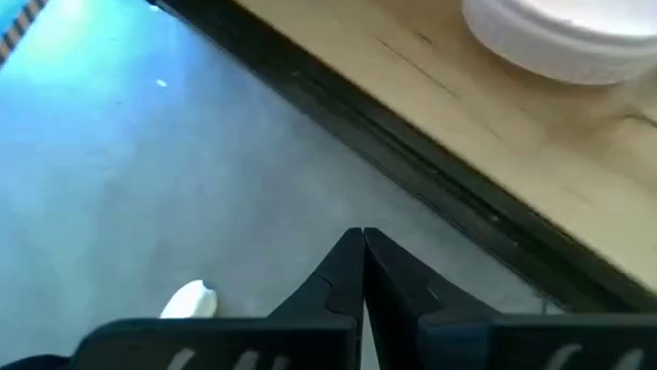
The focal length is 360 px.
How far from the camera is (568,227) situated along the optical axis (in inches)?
4.98

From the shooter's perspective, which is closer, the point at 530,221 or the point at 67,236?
the point at 530,221

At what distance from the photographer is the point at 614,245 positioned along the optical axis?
123mm

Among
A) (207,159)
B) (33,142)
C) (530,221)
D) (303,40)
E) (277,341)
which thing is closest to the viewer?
(277,341)

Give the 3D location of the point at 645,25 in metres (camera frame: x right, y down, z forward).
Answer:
(0.095, -0.048, 0.104)

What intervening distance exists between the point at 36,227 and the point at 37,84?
0.53 metres

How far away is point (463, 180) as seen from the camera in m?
0.14

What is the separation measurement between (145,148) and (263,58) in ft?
3.71

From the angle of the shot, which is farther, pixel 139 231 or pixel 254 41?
pixel 139 231

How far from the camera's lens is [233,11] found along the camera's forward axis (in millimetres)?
173

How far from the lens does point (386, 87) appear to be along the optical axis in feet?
0.49

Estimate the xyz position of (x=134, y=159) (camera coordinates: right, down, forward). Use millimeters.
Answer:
(-624, -84, 1151)

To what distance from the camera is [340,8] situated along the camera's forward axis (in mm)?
160

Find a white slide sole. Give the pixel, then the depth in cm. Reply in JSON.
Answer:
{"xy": [569, 26], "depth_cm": 10.7}

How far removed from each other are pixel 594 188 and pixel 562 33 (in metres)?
0.06

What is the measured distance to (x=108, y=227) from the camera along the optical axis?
3.729ft

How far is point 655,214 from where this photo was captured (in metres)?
0.12

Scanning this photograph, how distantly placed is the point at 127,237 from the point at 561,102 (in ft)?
4.04
